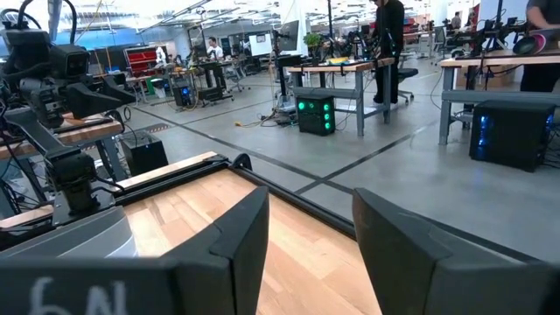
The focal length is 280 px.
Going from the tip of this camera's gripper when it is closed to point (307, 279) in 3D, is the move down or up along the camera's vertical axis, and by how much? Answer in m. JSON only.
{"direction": "down", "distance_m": 0.155}

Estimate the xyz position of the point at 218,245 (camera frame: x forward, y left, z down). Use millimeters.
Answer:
(64, 14, 20)

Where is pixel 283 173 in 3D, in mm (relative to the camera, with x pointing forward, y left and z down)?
(2915, -14, 154)

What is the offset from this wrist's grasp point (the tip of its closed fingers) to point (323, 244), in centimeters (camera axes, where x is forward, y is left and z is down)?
(36.4, -5.9, 12.5)

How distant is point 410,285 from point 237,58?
6.210 meters

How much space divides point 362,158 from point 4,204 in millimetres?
2800

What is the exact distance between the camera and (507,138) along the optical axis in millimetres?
2396

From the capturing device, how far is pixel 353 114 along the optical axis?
4.396 metres

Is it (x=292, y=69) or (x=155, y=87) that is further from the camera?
(x=155, y=87)

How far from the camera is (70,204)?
64.5 centimetres

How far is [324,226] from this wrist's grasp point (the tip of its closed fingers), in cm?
43.0

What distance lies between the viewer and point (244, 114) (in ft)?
17.248

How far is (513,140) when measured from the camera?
2.362 metres

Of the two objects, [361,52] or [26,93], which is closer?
[26,93]

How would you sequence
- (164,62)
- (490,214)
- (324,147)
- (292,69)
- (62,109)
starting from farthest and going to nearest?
(164,62), (292,69), (324,147), (490,214), (62,109)

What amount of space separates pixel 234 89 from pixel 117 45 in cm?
245.6

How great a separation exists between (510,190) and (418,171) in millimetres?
666

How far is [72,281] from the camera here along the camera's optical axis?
3.4 centimetres

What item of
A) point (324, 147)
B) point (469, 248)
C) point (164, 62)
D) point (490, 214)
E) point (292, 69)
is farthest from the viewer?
point (164, 62)

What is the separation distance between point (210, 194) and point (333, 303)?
433 mm

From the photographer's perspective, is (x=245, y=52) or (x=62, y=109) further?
(x=245, y=52)

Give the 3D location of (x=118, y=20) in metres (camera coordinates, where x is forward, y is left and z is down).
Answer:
(5.031, 2.929, -2.478)

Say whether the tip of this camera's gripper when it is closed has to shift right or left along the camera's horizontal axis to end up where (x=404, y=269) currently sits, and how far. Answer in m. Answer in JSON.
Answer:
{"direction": "right", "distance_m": 0.020}

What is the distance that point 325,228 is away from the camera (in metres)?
0.515

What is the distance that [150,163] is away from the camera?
2.550 meters

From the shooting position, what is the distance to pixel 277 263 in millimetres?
445

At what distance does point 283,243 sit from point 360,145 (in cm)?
300.8
